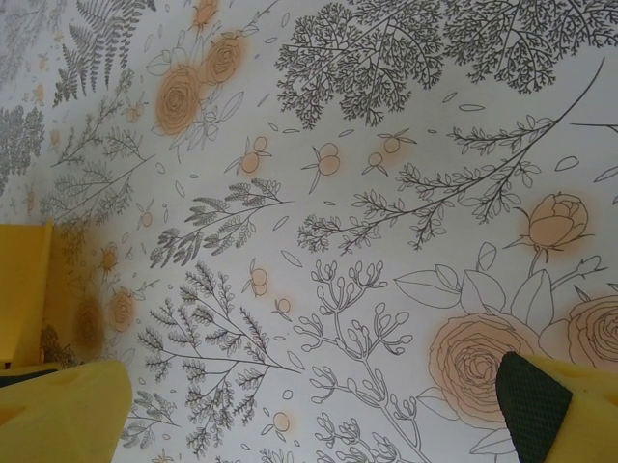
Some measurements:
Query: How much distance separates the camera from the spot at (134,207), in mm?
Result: 250 millimeters
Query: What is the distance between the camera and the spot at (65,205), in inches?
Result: 11.7 inches
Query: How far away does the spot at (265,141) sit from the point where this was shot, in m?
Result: 0.195 meters
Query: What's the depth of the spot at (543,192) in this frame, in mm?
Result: 129 millimeters
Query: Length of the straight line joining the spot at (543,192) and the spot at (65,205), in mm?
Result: 324 millimeters
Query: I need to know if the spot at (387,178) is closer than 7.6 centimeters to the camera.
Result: no
